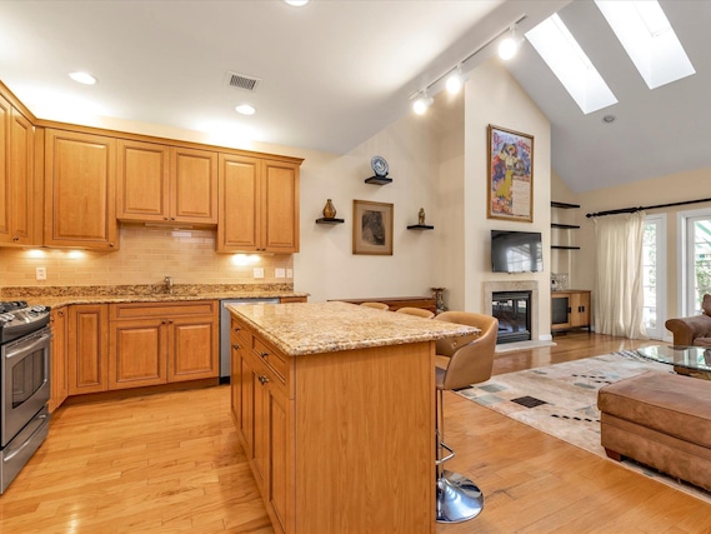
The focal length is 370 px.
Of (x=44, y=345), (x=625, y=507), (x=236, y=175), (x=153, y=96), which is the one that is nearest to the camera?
(x=625, y=507)

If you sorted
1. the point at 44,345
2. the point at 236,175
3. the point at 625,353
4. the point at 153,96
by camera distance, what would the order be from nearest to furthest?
1. the point at 44,345
2. the point at 153,96
3. the point at 236,175
4. the point at 625,353

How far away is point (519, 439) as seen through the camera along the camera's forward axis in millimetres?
2592

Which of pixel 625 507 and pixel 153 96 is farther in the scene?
pixel 153 96

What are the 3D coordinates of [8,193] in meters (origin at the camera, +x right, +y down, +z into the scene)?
(-2.66, -0.57, 2.89)

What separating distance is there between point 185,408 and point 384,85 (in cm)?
319

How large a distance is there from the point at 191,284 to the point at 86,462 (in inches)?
82.5

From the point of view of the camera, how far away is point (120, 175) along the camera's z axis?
3601mm

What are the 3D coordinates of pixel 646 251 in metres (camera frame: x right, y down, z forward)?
(4.87, -0.25, 6.22)

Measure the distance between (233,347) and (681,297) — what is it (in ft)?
21.7

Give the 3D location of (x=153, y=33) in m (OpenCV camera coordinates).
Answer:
(-1.30, -1.50, 2.41)

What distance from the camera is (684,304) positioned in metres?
5.68

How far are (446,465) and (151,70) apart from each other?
137 inches

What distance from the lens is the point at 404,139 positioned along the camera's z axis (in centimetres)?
562

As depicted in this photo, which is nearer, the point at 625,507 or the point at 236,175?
the point at 625,507

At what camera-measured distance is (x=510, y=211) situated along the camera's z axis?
224 inches

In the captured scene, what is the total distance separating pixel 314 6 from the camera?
215 centimetres

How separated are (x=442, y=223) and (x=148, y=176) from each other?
13.0 feet

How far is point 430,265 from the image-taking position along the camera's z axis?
5.84 m

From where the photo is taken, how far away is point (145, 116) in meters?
3.78

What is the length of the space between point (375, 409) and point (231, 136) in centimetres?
382

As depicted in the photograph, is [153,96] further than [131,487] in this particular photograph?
Yes

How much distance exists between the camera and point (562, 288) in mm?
7053
